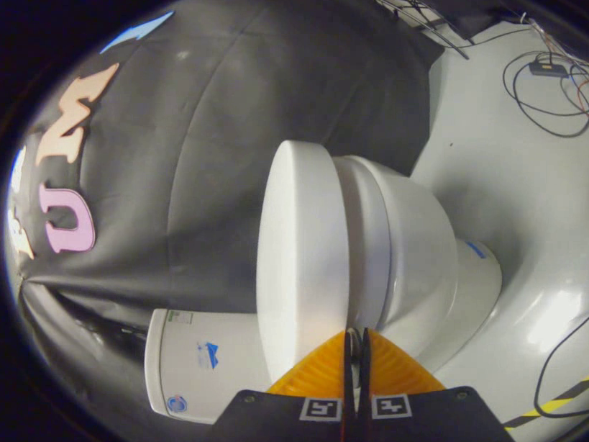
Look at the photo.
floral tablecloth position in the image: not visible
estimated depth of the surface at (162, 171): 58.2cm
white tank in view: true
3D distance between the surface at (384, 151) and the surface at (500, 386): 76.8cm
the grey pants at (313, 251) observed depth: no grey pants in this image
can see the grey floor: true
